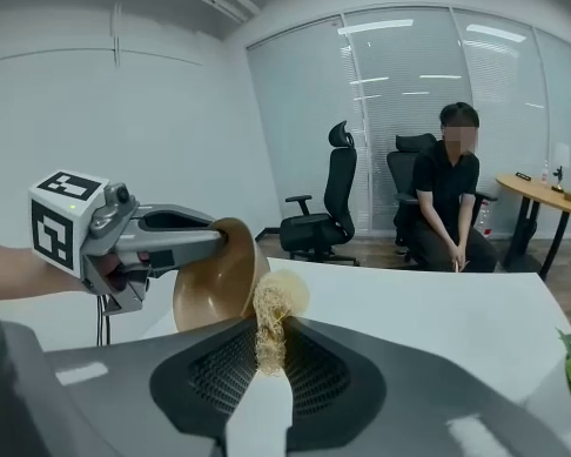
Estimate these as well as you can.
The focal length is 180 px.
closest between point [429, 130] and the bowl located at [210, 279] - the bowl located at [210, 279]
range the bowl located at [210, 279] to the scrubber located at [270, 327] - 0.105 m
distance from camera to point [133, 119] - 0.844 m
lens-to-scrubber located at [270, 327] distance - 0.094 m
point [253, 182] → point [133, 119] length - 1.346 m
